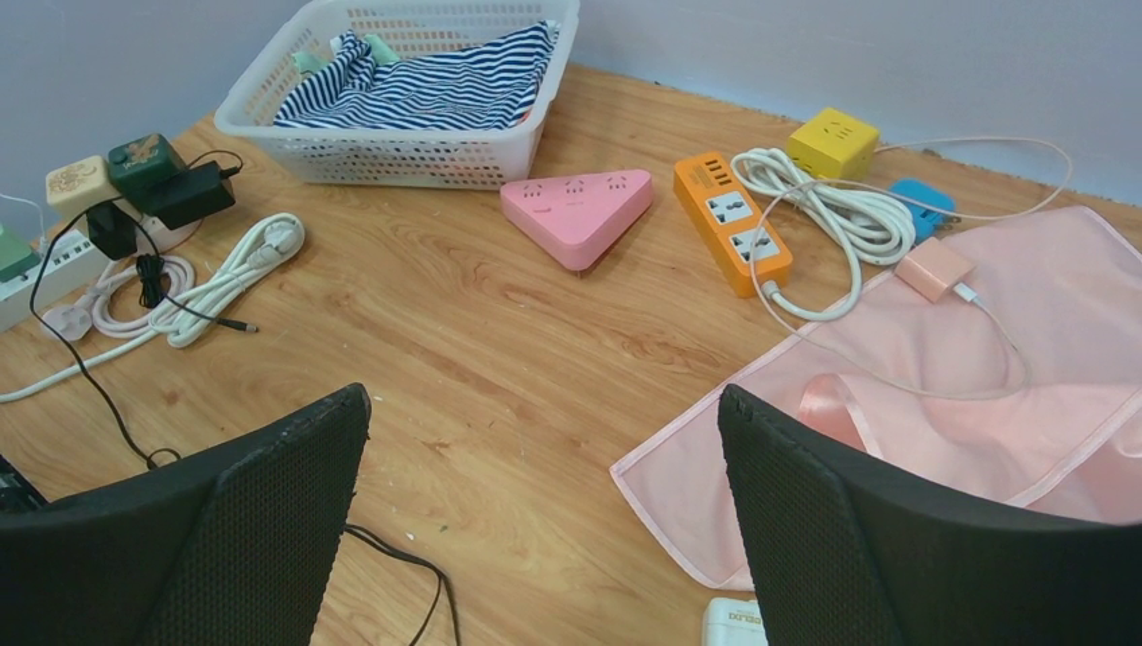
1. Scanning the image like a line of Arabic text, which would you come to first, the pink power strip or the socket cube at [830, 147]?
the socket cube
2. If the two objects switched spots, which would shift left in the camera's view, the socket cube at [830, 147] or the pink power strip?
the socket cube
